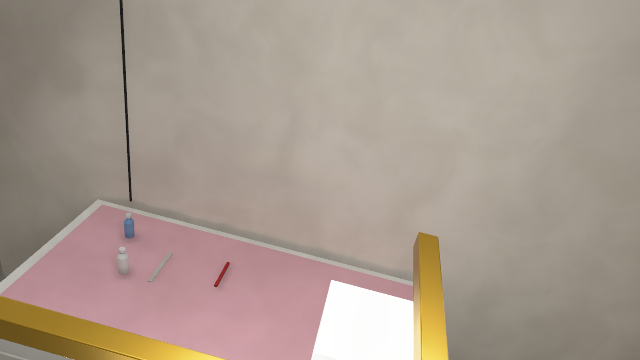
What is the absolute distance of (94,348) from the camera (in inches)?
15.99

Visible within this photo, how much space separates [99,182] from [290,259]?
1097 mm

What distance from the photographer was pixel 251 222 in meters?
2.293

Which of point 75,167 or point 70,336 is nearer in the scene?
point 70,336

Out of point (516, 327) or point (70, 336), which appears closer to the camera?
point (70, 336)

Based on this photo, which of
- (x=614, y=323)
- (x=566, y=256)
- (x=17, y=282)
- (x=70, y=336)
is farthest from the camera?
(x=614, y=323)

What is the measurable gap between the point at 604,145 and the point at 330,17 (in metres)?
1.207

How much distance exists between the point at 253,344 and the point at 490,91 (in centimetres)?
136.5

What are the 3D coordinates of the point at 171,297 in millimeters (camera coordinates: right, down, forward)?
(-622, 492, 1863)

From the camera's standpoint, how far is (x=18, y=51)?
205.4cm

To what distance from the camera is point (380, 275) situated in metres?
2.224

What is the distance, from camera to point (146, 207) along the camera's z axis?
7.780 ft

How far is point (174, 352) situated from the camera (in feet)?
1.359

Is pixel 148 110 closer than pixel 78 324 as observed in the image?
No

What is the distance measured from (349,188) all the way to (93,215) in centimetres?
127.9

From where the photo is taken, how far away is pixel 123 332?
1.386 ft

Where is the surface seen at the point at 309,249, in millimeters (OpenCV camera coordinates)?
(-55, 361, 2310)

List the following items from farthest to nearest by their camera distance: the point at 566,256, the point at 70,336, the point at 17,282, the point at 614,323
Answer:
1. the point at 614,323
2. the point at 566,256
3. the point at 17,282
4. the point at 70,336

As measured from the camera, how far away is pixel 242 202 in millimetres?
2242

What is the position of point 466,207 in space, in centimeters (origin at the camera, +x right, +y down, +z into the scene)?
(66.8, 12.5, 202.8)

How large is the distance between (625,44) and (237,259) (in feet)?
5.923

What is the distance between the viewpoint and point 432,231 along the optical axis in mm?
2123

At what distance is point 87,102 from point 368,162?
4.475ft
